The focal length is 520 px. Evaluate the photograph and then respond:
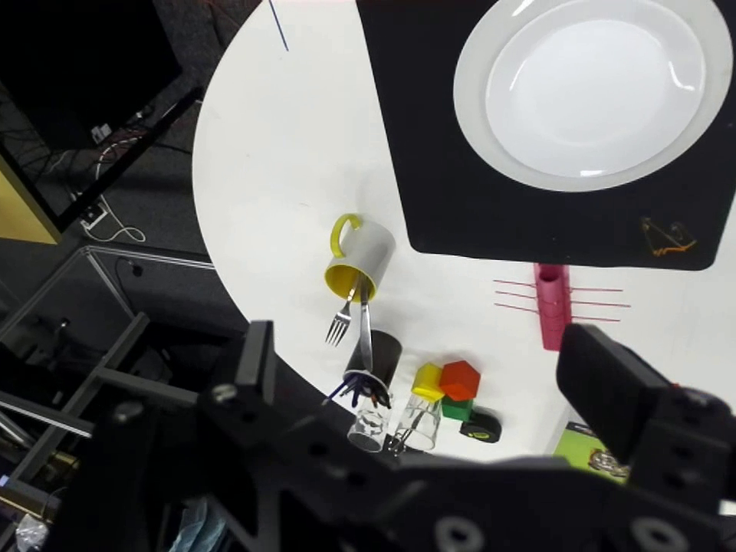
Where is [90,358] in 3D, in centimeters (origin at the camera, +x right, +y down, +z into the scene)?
(-204.7, 60.8, 367.4)

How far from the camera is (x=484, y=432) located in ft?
3.57

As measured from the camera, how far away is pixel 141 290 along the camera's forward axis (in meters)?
2.81

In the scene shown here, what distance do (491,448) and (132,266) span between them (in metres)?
2.17

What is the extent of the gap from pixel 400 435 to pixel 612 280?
514mm

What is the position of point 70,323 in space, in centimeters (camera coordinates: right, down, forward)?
(-208.0, 33.0, 347.0)

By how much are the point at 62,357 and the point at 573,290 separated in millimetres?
3898

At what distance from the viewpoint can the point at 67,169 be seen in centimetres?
222.7

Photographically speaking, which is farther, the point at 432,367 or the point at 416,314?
the point at 432,367

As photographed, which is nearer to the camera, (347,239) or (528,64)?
(528,64)

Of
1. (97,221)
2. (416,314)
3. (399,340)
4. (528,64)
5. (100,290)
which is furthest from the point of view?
(100,290)

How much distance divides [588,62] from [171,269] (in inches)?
92.81

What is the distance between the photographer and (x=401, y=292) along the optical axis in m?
0.90

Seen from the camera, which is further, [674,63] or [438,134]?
[438,134]

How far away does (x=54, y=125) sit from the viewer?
132.9cm

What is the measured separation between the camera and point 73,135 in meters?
1.33

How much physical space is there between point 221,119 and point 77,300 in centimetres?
296.2

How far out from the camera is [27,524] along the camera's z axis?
2.18 m

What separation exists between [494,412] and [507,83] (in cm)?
70.2

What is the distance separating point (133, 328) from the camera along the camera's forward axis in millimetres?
2952

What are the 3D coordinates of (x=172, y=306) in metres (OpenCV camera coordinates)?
(-1.086, 0.169, 2.821)

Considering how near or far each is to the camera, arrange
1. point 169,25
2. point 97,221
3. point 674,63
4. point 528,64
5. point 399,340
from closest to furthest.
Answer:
1. point 674,63
2. point 528,64
3. point 399,340
4. point 169,25
5. point 97,221

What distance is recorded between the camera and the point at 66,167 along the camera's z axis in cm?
222.3
